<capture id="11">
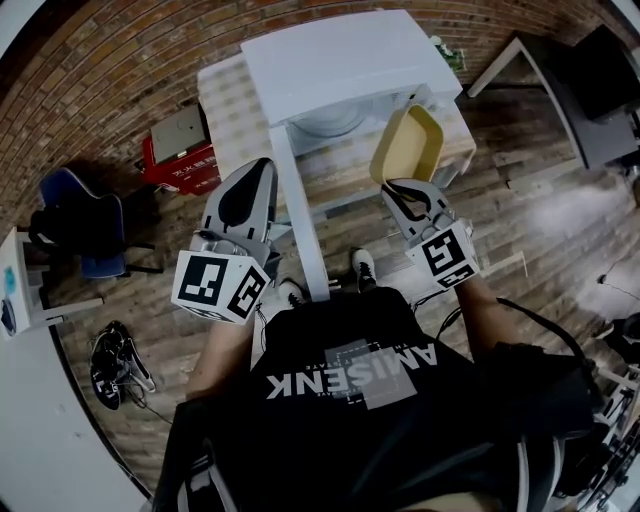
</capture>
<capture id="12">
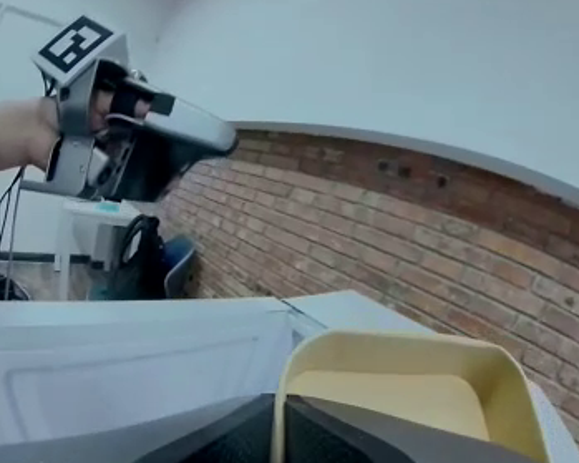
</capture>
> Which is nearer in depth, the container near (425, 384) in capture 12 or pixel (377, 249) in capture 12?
container near (425, 384) in capture 12
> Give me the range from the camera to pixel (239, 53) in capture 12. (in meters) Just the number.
1.146
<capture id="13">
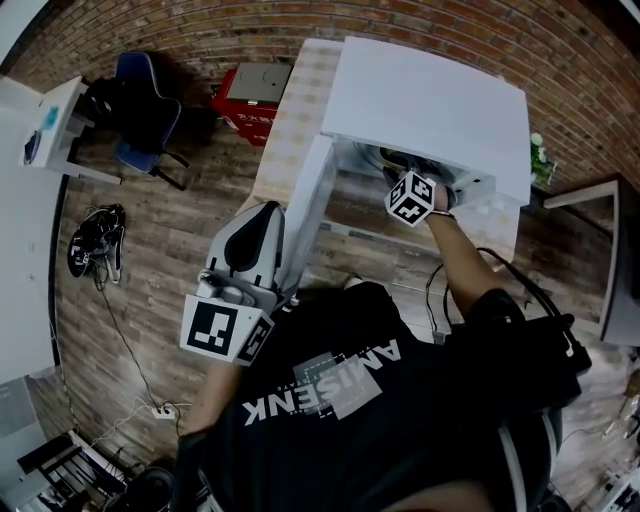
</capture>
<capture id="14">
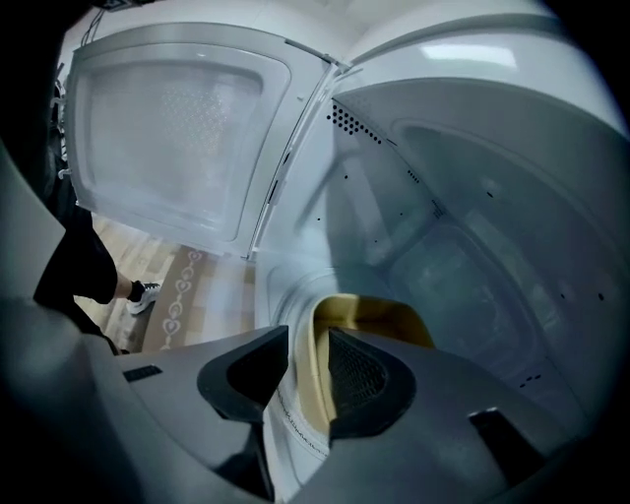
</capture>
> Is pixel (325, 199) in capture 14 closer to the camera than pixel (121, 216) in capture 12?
yes
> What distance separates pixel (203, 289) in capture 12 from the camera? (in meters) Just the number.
1.275
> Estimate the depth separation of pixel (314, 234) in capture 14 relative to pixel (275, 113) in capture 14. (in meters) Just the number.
0.119
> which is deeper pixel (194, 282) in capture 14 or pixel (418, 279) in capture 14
pixel (418, 279) in capture 14
